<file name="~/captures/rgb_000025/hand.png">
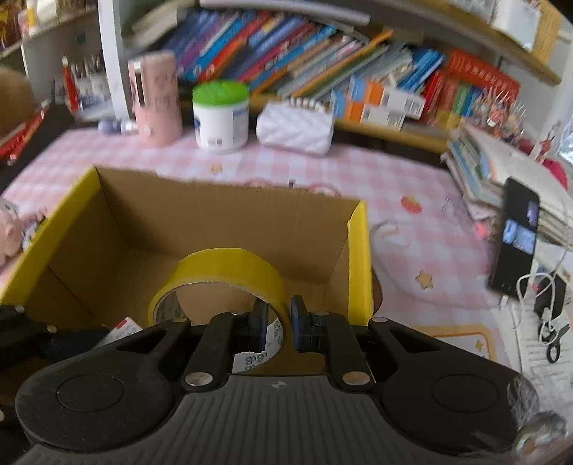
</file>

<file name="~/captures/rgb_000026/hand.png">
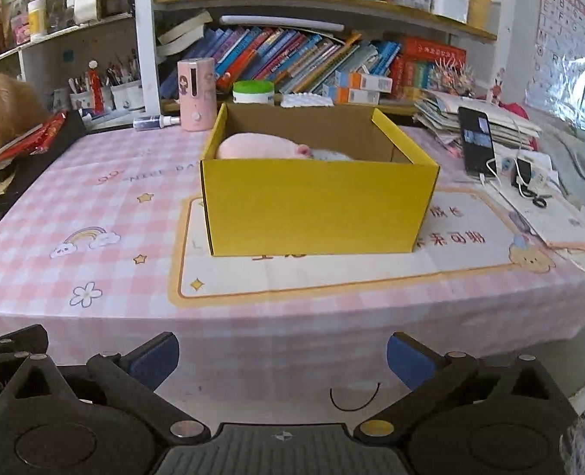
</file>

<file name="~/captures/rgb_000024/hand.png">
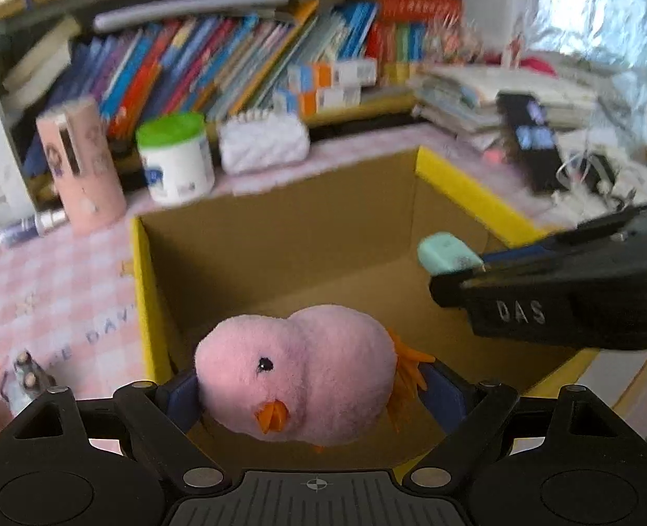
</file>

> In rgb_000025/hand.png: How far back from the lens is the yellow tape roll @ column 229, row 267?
12.5 centimetres
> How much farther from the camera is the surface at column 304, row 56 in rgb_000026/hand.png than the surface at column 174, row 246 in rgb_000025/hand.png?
49.5 centimetres
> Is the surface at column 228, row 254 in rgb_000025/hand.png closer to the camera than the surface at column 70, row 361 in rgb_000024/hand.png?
yes
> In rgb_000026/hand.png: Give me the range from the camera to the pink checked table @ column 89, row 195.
46.1 centimetres
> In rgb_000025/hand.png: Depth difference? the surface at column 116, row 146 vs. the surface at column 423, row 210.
6.2 centimetres
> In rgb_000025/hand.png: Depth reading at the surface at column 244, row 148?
43.9 centimetres
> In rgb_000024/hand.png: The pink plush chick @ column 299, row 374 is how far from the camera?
11.4 centimetres
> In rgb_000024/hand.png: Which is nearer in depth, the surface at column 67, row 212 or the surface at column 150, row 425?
the surface at column 150, row 425
